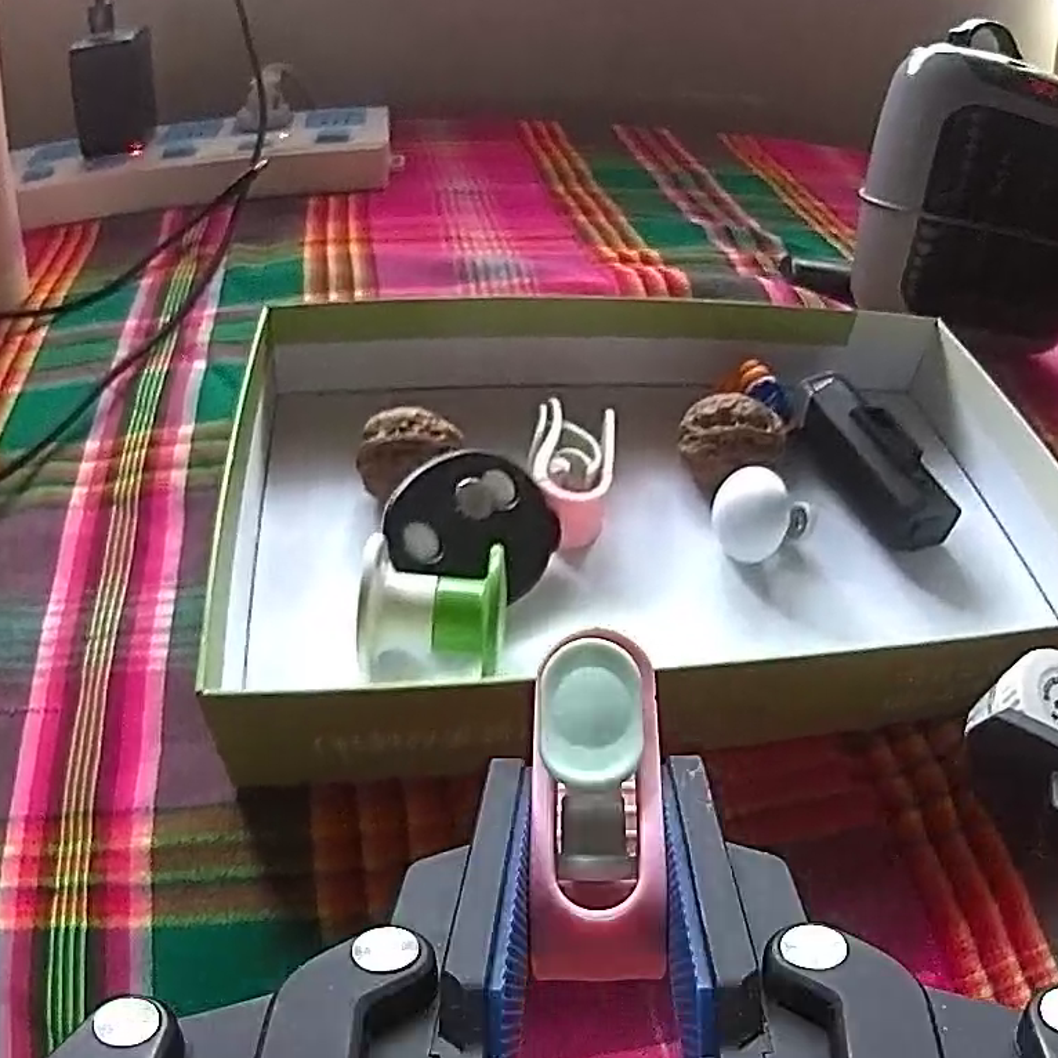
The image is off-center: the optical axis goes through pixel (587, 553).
**Question:** Give the 3D coordinates of the pink clip relative to the camera origin, in cm, with the axis convention x forward, y left, z up.
**Answer:** (10.4, 0.0, -3.9)

**Question:** Camera-frame coordinates of the walnut (x forward, y left, z up), in cm?
**Answer:** (22.2, 4.9, 3.2)

**Question:** Tell me the coordinates of the white-and-green spool in the camera's frame of reference, where the axes are x forward, y left, z up, in cm.
**Answer:** (18.1, 3.4, -0.8)

**Question:** Please provide the camera-relative position of the bottle as an (x, y, z) triple in cm, using the convention x forward, y left, z up.
**Answer:** (13.9, -8.4, -2.5)

**Question:** What would the coordinates of the power strip be in the camera's reference frame (x forward, y left, z up), in cm?
**Answer:** (36.1, 19.3, 20.2)

**Question:** What are the camera-frame x, y, z coordinates of the small heater, in cm? The axes are x forward, y left, z up.
**Answer:** (29.6, -16.0, 15.0)

